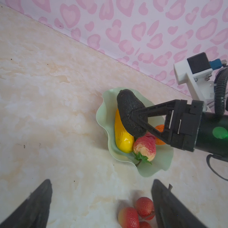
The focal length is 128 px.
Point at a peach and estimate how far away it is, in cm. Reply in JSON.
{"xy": [145, 146], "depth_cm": 28.4}
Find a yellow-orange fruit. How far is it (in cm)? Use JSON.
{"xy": [122, 138], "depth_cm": 30.7}
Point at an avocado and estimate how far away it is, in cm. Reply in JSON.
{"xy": [130, 112], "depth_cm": 25.9}
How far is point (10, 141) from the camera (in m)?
0.235
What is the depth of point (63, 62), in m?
0.406
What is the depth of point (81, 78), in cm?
40.5
